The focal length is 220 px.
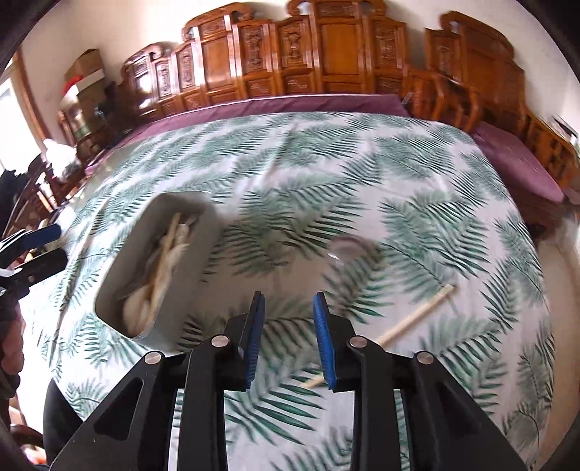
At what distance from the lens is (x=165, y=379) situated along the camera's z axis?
0.198ft

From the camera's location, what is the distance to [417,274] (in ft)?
0.737

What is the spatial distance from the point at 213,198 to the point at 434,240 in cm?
34.0

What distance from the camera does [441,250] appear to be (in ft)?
0.777

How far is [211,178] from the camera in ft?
1.287

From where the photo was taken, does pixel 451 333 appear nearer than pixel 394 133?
Yes

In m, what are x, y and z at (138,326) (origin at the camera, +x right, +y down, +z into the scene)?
(-0.186, 0.101, 0.217)

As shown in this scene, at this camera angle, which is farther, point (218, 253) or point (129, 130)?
point (129, 130)

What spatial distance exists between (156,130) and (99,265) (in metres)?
1.157

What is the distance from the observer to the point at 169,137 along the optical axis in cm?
60.8

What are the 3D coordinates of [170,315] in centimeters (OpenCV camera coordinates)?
(-12.4, 7.4, 20.2)

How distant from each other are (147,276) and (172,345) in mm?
106

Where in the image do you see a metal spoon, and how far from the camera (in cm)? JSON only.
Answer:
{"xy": [347, 250], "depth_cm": 25.8}

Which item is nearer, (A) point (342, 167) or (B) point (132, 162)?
(A) point (342, 167)

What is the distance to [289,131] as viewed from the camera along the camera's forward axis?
0.462 meters

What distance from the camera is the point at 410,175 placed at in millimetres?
325

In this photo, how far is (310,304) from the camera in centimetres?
22.5

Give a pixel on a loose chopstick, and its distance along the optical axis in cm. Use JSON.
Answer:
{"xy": [409, 320], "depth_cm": 19.6}

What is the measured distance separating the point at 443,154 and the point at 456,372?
41.0 cm
